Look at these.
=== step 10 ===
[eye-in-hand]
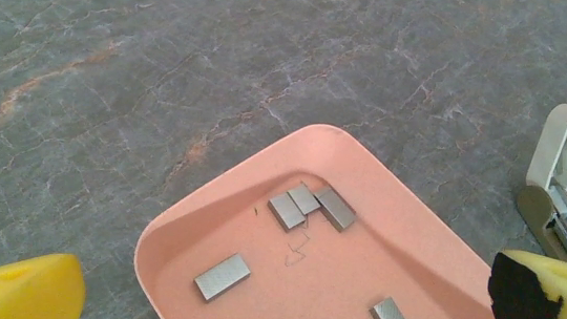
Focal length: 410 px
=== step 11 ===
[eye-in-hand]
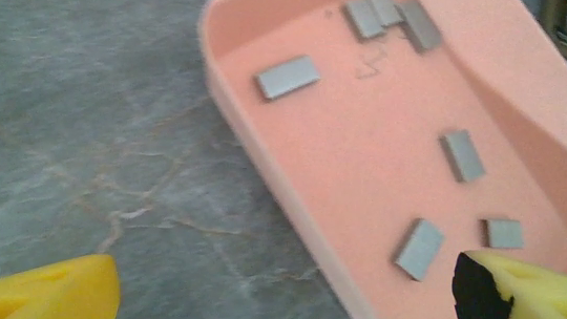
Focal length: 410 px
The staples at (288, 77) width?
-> 0.5 inches
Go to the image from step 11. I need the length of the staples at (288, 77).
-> 1.0 inches
